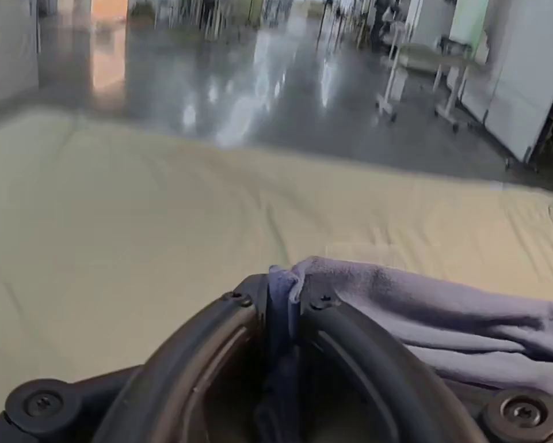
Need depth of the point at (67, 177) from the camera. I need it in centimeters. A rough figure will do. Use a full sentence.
From the lens, the point at (67, 177) is about 66 centimeters away.
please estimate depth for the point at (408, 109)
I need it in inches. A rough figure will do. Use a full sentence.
The point at (408, 109) sits 126 inches from the camera.
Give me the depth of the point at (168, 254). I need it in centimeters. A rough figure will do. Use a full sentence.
The point at (168, 254) sits 56 centimeters from the camera.
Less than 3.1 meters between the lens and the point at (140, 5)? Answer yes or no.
no
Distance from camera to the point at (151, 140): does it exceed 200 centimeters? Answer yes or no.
no
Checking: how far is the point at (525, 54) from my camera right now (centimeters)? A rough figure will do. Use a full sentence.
Looking through the camera, the point at (525, 54) is about 222 centimeters away.
